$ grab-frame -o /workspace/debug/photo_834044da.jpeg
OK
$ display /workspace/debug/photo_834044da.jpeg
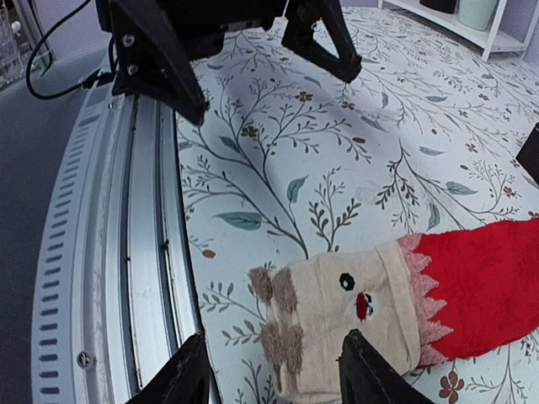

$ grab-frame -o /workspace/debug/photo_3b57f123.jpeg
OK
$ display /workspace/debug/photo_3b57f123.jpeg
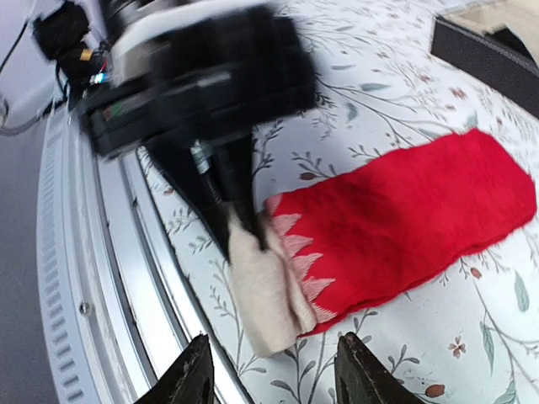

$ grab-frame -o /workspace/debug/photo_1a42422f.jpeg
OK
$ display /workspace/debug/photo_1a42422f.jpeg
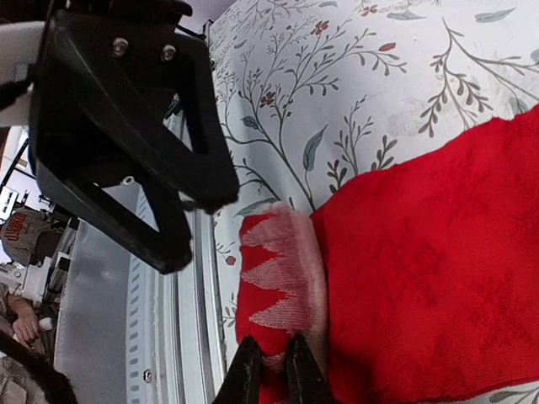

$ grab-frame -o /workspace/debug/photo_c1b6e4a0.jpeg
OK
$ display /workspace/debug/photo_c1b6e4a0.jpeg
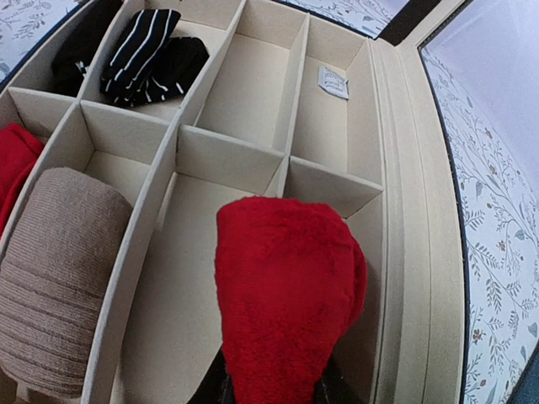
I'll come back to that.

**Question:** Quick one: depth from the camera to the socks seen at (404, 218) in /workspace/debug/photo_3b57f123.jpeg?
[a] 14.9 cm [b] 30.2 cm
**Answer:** a

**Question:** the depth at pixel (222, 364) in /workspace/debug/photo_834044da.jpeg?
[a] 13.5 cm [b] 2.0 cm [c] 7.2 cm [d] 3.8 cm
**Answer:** a

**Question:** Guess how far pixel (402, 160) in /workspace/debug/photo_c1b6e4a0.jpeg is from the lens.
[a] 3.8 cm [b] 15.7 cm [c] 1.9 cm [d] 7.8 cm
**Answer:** b

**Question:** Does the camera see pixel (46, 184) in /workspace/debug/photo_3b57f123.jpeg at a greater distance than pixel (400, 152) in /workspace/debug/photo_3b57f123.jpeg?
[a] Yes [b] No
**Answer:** a

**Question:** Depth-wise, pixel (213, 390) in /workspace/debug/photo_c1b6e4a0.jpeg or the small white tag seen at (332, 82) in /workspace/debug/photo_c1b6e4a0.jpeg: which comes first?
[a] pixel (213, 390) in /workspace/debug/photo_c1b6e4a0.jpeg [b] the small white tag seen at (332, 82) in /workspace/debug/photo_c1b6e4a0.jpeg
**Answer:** a

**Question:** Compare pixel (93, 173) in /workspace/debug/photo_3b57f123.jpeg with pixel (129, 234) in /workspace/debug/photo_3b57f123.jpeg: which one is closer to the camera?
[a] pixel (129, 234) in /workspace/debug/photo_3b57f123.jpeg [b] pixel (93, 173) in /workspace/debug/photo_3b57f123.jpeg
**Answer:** a

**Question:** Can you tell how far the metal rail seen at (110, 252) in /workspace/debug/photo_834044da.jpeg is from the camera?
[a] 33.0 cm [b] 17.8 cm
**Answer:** b

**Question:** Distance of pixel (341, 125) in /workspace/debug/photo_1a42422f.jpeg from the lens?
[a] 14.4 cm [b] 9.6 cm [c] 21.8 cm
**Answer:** a

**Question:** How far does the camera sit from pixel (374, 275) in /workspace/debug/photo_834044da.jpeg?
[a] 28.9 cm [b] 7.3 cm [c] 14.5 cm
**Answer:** c

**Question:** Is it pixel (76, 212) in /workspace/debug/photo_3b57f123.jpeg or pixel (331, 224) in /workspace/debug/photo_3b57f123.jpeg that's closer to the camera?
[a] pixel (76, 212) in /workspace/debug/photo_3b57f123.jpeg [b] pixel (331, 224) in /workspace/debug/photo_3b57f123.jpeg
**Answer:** b

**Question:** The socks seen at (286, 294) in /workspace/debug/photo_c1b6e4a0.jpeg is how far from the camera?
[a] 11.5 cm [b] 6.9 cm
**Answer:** b

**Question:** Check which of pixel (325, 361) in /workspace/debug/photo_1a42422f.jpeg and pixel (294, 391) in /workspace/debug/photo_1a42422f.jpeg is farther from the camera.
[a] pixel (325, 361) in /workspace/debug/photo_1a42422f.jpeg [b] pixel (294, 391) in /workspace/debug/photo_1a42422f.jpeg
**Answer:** a

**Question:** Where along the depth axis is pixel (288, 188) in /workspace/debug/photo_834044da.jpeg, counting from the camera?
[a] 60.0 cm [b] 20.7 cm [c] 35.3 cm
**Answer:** b

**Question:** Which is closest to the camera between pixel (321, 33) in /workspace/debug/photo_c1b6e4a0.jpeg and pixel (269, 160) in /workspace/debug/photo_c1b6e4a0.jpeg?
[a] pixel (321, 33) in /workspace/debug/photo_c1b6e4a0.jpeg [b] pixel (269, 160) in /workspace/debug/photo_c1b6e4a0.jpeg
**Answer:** b

